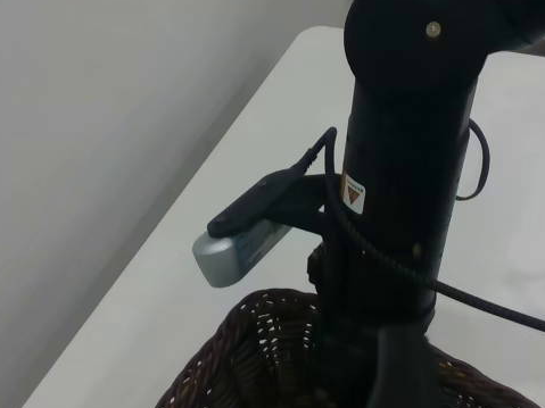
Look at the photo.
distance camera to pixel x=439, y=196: 35.9cm.
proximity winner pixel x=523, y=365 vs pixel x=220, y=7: Pixel x=523, y=365.
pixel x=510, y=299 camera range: 61.5cm.
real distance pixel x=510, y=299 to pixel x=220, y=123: 44.8cm.
